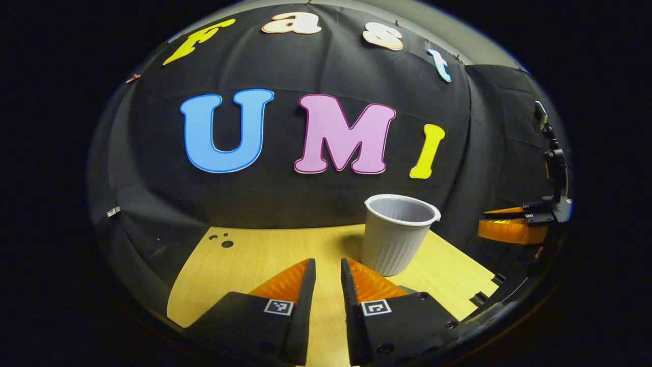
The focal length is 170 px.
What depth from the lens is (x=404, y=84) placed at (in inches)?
15.27

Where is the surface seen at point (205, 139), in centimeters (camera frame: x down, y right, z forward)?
(-14.4, -32.9, 33.8)

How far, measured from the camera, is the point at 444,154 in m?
0.530

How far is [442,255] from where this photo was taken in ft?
1.387

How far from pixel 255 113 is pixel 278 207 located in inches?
12.52

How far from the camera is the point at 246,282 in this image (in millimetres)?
305

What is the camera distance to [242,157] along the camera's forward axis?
1.290ft

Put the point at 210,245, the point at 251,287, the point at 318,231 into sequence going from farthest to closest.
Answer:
the point at 318,231 > the point at 210,245 > the point at 251,287

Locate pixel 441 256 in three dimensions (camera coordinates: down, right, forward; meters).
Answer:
(0.282, 0.411, 0.419)

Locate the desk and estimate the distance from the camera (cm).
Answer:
(254, 255), 41.0 cm

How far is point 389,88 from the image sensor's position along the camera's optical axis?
1.277ft

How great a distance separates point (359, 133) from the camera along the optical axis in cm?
43.7

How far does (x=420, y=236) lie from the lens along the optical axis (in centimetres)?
31.0

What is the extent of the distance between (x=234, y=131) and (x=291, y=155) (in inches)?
6.93

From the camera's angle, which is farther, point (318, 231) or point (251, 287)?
point (318, 231)

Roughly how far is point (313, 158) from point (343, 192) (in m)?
0.162

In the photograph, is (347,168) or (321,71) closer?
(321,71)

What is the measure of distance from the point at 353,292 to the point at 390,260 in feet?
1.065
